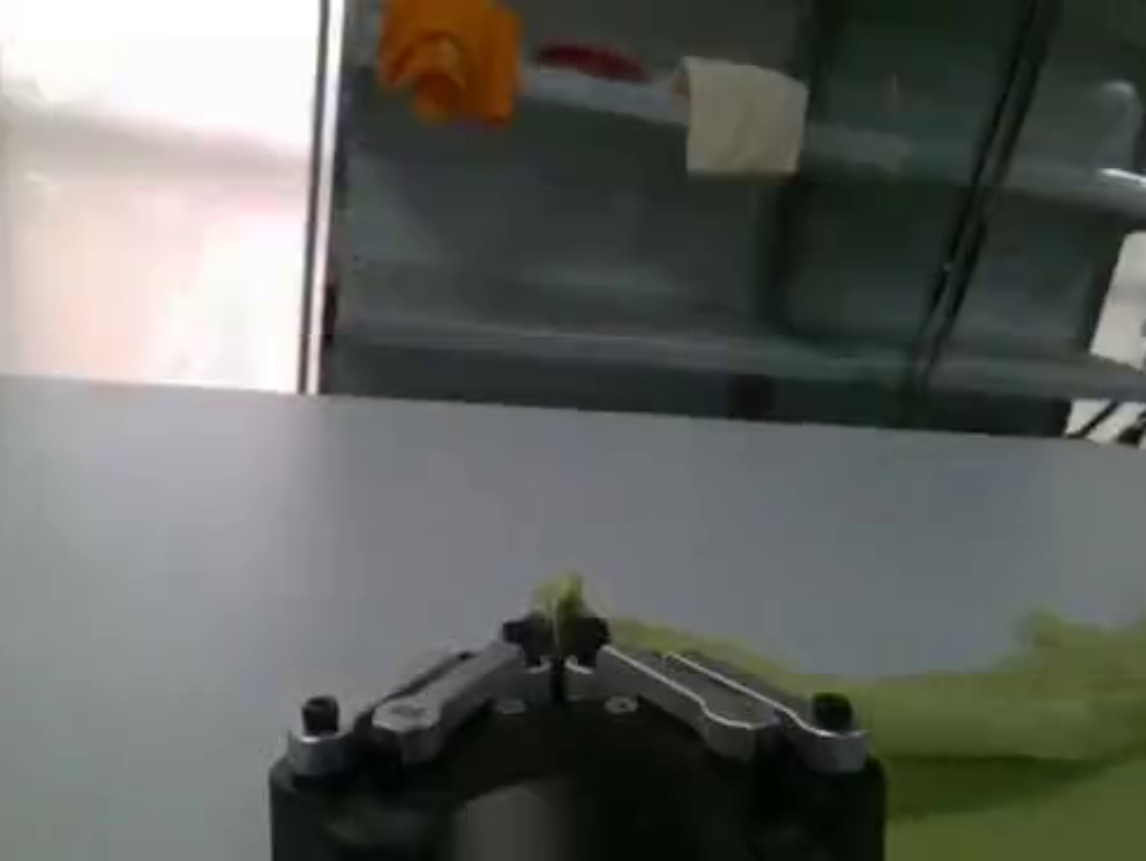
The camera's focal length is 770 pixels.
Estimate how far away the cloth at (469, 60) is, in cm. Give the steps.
Real size ≈ 18.3 cm
Edge pixels: (380, 57), (518, 62)
Apparent size = √((518 - 380)² + (62 - 57)²) = 138 px
Depth = focal length · real size / apparent size = 770 · 18.3 / 138 = 102.1 cm
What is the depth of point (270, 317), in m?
1.632
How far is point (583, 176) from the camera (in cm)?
148.1
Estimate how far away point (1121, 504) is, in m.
0.625
